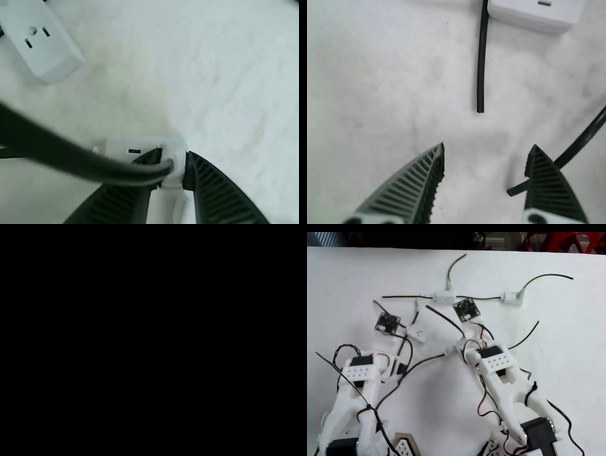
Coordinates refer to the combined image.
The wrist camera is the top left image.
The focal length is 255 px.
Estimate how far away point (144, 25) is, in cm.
17.3
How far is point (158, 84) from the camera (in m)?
0.168
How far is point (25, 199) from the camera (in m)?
0.155
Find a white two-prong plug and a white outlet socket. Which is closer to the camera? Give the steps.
White two-prong plug: pixel (177, 168), depth ≈ 12.5 cm
White outlet socket: pixel (39, 39), depth ≈ 14.9 cm
Depths: 12.5 < 14.9
Answer: white two-prong plug
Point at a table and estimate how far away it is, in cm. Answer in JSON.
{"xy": [269, 77], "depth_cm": 17.3}
